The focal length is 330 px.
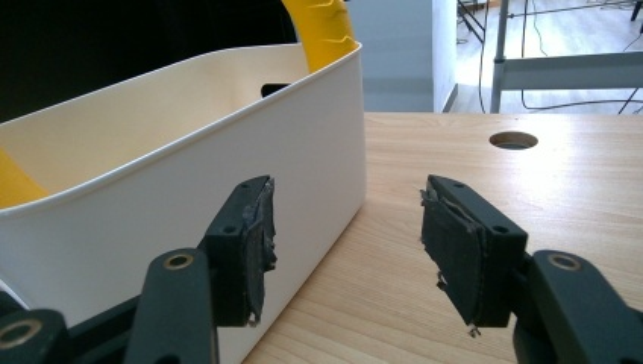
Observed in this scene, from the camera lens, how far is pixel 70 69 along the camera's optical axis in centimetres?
108.3

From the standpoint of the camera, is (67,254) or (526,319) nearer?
(526,319)

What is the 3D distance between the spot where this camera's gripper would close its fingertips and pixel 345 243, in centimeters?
17.1

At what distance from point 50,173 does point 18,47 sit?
3.506 feet

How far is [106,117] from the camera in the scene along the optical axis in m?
0.271

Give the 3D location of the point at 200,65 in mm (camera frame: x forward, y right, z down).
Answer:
(328, -119, -117)

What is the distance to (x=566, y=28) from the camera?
2.881 meters

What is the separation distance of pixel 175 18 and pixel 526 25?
126.59 inches

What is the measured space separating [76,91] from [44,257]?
1.288 metres

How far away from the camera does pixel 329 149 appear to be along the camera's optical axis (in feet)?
0.761

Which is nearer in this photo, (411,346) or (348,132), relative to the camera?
(411,346)

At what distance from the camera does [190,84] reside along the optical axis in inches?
12.83

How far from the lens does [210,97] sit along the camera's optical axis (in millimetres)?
344

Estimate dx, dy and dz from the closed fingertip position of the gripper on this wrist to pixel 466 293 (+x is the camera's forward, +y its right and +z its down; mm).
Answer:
(-32, 27, 19)

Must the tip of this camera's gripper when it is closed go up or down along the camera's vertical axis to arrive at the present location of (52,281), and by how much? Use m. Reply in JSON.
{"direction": "down", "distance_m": 0.026}

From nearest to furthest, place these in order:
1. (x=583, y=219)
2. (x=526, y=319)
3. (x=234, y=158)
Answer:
(x=526, y=319)
(x=234, y=158)
(x=583, y=219)

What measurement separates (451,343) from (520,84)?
156.1 centimetres

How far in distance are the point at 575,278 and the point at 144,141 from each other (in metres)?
0.325

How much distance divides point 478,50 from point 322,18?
3248 millimetres

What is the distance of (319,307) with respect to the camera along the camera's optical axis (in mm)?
227

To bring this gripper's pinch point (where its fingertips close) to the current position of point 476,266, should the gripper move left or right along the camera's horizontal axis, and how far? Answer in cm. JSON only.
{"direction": "right", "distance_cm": 2.7}

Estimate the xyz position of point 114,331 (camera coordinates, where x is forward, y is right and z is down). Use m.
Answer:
(0.065, -0.041, 0.030)

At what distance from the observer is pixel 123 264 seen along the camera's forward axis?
123mm

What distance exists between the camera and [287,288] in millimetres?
222

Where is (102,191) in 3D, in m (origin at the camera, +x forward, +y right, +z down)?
(0.108, -0.072, 0.003)

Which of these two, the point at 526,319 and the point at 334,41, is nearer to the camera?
the point at 526,319

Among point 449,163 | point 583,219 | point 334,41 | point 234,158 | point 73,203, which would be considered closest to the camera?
point 73,203
